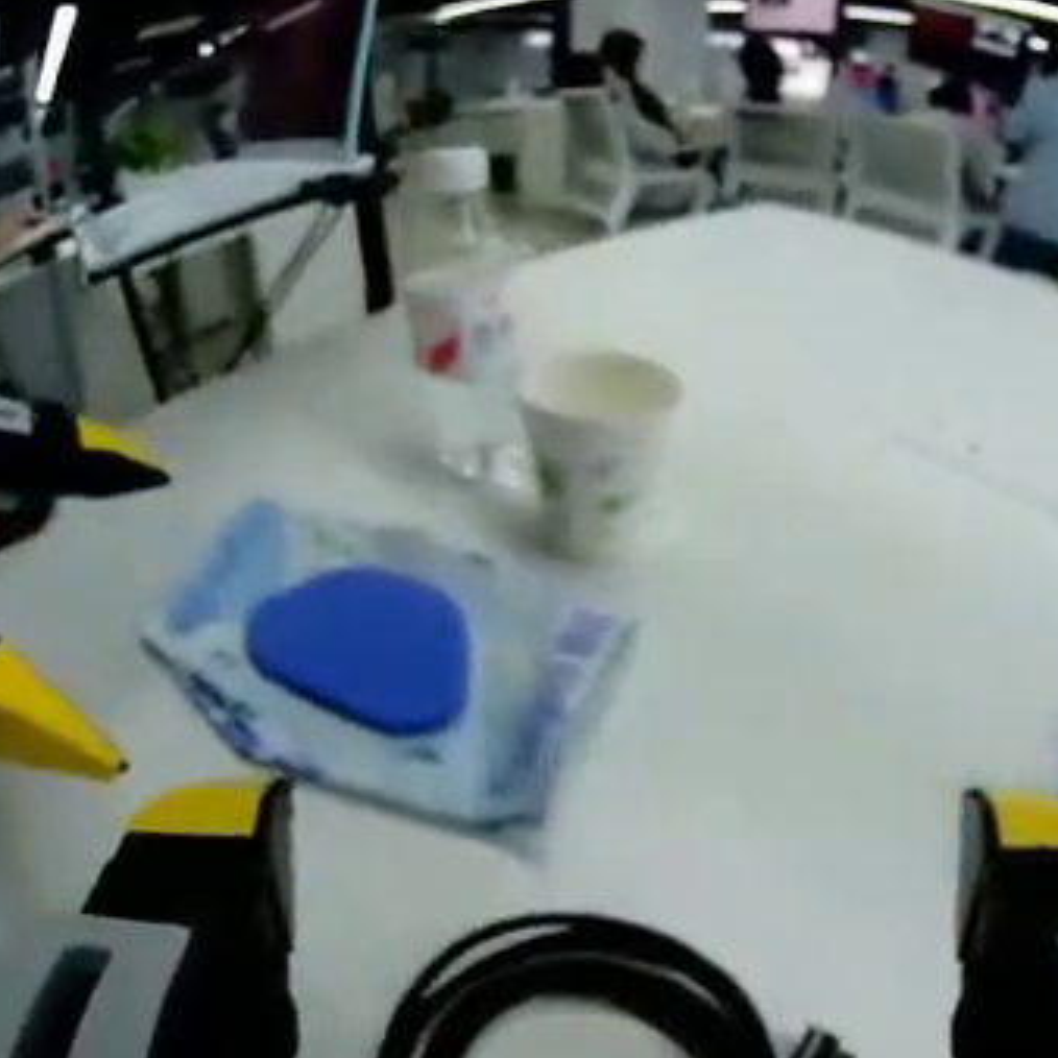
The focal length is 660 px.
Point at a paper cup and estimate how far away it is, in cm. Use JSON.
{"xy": [602, 449], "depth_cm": 27.2}
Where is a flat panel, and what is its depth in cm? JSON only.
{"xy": [327, 45], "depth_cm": 46.3}
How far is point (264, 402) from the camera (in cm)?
45.4
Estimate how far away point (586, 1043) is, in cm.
14.5
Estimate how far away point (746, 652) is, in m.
0.270
